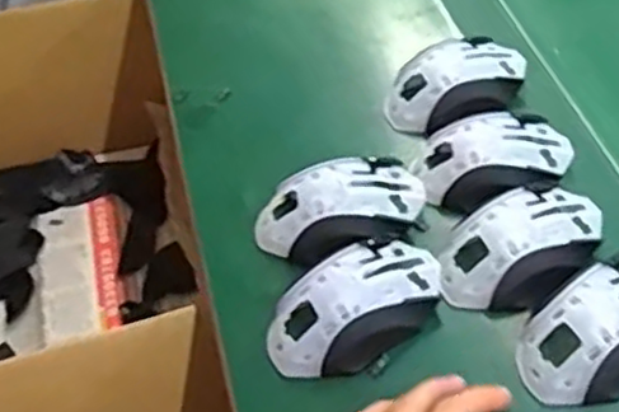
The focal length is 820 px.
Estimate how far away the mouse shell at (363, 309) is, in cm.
51.2
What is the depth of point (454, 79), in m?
0.624
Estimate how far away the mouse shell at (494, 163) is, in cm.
58.4
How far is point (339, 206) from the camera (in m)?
0.544
